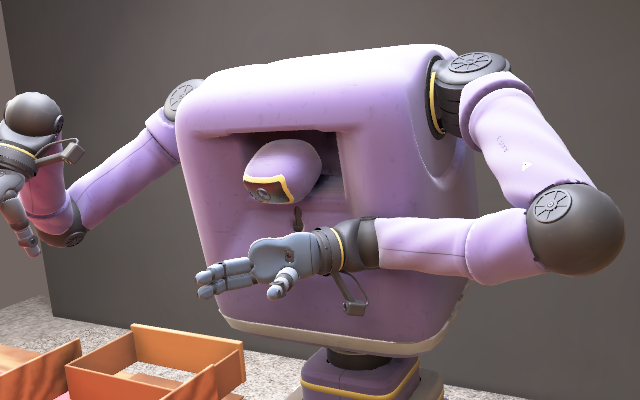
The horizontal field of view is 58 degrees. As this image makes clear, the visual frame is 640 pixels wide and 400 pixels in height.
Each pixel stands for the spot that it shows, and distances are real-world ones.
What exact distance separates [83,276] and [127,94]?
3.462 feet

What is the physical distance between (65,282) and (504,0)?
8.648ft

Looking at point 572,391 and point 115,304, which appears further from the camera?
point 115,304

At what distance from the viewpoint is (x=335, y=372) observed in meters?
1.054

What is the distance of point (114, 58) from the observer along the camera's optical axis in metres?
2.710

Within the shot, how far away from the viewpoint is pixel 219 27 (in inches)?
94.47

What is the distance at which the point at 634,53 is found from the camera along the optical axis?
1.721 m

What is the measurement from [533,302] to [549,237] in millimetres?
1574

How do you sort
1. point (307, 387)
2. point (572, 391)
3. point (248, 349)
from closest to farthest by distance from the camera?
1. point (307, 387)
2. point (572, 391)
3. point (248, 349)

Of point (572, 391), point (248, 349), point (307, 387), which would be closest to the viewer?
point (307, 387)

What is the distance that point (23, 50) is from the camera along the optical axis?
118.11 inches

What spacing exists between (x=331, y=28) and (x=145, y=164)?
1.314 m

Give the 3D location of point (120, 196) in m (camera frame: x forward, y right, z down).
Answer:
(1.037, -0.356, -0.006)

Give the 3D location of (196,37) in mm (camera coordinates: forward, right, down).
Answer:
(2464, -523, -688)

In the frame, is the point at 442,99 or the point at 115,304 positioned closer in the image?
the point at 442,99

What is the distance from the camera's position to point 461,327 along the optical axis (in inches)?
84.50

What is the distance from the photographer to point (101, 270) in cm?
304.0

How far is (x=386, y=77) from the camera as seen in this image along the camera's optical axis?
2.502 ft

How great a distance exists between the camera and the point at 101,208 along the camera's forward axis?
103.0 cm

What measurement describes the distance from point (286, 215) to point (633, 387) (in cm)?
157.6

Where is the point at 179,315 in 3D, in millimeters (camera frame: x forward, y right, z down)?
(2831, -683, 562)

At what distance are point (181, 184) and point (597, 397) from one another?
187.0cm

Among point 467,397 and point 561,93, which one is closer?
point 561,93
